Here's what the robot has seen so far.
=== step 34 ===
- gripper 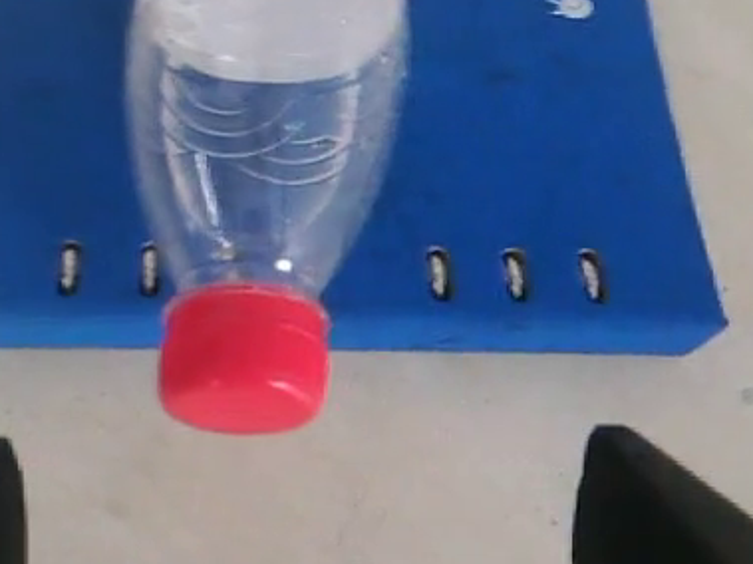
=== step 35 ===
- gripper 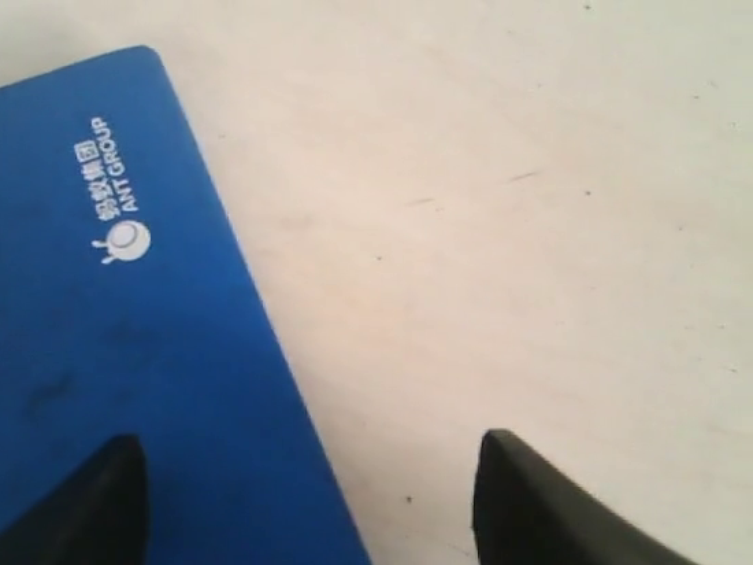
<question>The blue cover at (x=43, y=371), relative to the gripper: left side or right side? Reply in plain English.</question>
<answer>Horizontally, the blue cover at (x=43, y=371) is offset from the gripper to the left.</answer>
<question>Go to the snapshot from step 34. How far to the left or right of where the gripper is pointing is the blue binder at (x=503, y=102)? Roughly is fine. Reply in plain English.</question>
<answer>Relative to the jaws, the side-to-side position of the blue binder at (x=503, y=102) is 2 inches to the right.</answer>
